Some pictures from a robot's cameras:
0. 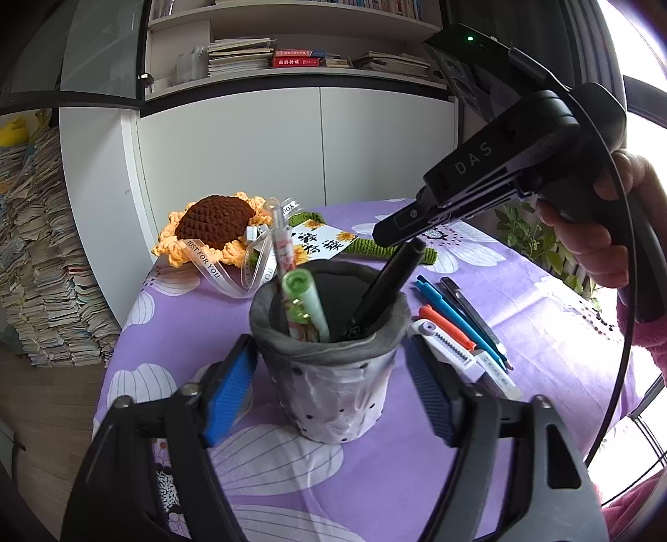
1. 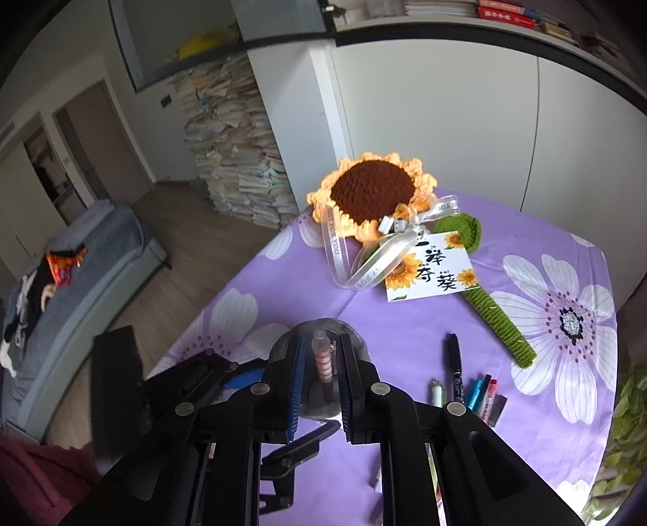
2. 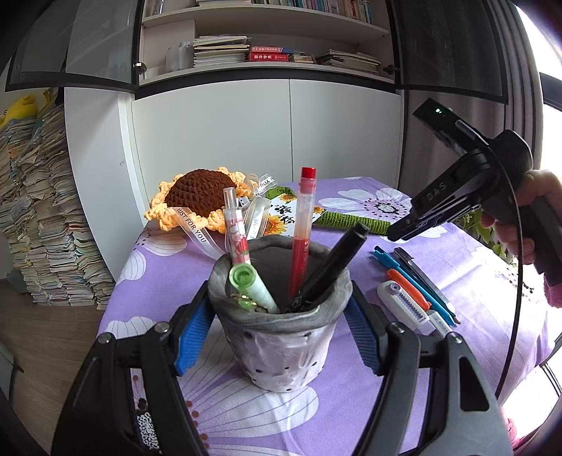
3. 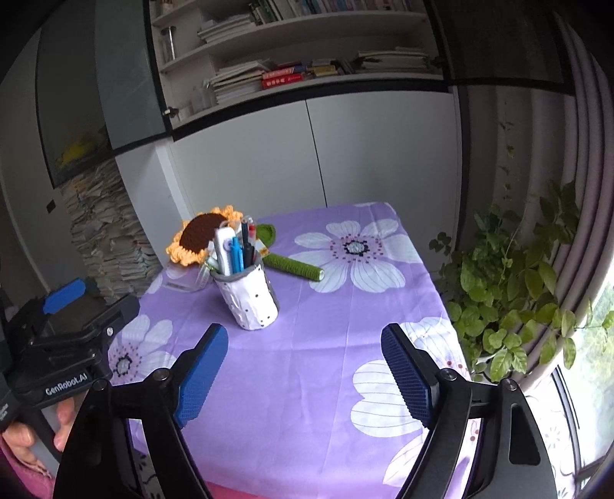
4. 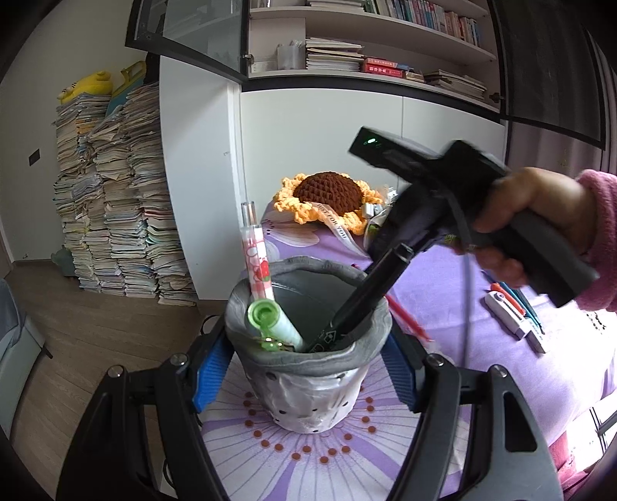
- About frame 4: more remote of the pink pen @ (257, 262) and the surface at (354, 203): surface at (354, 203)
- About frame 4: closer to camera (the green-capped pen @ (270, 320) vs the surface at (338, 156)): green-capped pen @ (270, 320)
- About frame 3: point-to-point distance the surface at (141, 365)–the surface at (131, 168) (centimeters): 77.1
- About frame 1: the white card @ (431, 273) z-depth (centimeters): 26.6
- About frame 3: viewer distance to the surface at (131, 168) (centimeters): 67.5
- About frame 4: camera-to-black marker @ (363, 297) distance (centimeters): 9.0
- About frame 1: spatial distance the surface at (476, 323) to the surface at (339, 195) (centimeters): 25.9
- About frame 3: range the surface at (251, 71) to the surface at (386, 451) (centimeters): 97.1
